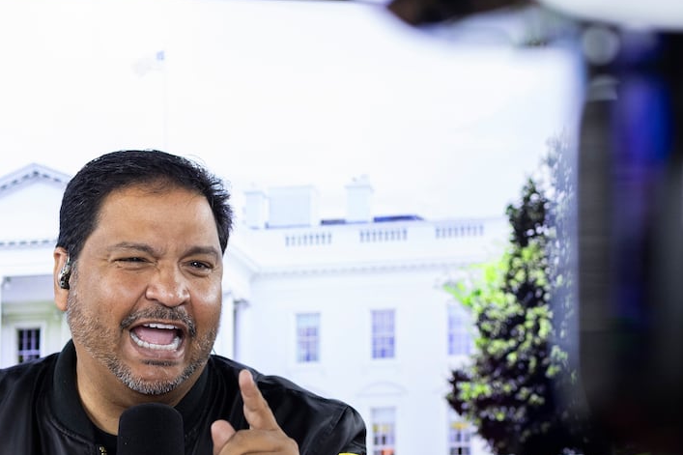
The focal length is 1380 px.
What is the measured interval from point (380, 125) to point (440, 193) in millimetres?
247

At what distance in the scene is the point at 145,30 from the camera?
359cm

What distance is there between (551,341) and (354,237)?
1.99ft

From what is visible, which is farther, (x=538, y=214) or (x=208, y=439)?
(x=538, y=214)

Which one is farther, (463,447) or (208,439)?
(463,447)

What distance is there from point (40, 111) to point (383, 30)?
306 centimetres

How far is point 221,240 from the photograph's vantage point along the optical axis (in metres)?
2.40

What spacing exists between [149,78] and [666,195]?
3083mm

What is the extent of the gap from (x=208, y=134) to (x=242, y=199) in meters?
0.20

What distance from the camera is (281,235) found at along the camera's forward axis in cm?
373

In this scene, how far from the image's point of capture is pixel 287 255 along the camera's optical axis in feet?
12.3

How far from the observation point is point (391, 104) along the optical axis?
3728 mm

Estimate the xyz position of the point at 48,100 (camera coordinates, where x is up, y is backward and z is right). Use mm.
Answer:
(322, -3532, -743)

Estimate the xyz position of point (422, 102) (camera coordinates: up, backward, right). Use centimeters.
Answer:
(34, -373, 22)

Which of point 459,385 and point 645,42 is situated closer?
point 645,42

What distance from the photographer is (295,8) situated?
370 centimetres

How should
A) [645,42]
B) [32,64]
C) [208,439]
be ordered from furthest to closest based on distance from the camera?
[32,64], [208,439], [645,42]

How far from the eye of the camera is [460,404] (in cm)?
377

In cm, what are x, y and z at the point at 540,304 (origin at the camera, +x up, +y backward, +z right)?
(-21, -376, 54)

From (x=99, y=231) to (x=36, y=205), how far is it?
134 centimetres

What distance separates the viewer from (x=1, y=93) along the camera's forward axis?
3490mm

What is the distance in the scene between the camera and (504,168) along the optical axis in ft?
12.3

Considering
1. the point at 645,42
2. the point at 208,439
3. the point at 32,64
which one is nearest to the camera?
the point at 645,42
